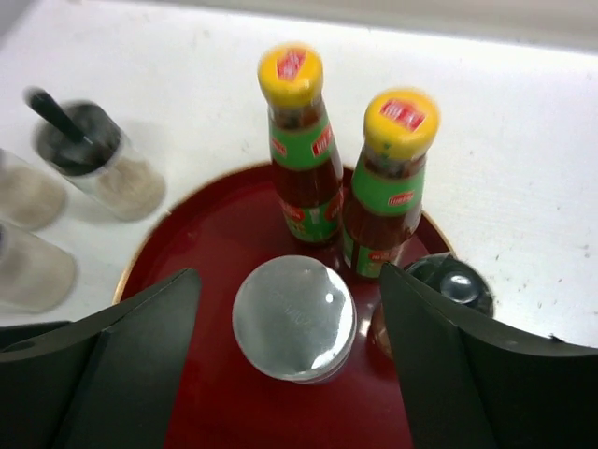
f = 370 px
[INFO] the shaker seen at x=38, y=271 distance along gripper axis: 9.5 cm
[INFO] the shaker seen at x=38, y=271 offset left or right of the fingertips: left 22.3 cm
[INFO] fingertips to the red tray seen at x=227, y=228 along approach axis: 15.2 cm
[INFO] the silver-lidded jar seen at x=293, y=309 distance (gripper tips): 3.0 cm
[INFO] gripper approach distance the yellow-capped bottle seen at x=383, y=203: 5.9 cm
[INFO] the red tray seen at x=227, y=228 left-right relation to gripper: left
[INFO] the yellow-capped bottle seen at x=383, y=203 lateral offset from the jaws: right 5.1 cm
